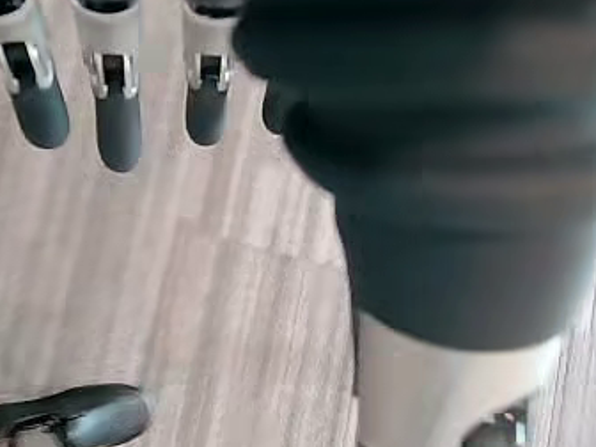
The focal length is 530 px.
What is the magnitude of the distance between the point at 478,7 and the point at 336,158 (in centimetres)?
2.3

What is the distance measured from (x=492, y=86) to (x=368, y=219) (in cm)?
2.2

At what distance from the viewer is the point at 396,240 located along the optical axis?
8.0 centimetres

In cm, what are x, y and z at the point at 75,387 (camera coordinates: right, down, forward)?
(-25.2, 18.6, 56.8)

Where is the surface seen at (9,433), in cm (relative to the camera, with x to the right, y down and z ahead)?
(-29.5, 21.6, 50.1)

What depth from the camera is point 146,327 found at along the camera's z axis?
2.042 ft

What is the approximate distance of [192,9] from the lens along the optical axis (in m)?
0.141

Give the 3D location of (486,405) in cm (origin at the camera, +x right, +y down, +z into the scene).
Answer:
(3.0, 3.0, 9.2)

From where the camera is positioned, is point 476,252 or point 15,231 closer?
point 476,252

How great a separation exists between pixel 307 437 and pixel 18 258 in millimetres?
463

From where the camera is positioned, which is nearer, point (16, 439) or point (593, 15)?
point (593, 15)

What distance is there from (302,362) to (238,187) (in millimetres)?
261

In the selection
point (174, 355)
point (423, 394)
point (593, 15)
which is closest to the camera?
point (593, 15)

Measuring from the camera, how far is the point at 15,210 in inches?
21.26

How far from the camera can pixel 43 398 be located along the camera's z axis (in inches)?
21.36

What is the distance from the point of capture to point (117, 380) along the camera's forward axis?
23.63 inches

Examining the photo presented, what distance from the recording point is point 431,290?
0.273 feet

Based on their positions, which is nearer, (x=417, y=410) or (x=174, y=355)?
(x=417, y=410)

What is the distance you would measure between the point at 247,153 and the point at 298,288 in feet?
0.649

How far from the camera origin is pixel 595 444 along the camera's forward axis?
110.8 centimetres

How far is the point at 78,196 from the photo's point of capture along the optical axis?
581 millimetres

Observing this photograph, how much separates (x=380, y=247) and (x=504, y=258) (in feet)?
0.053

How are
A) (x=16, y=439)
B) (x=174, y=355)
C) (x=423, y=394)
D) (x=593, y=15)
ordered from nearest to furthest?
1. (x=593, y=15)
2. (x=423, y=394)
3. (x=16, y=439)
4. (x=174, y=355)
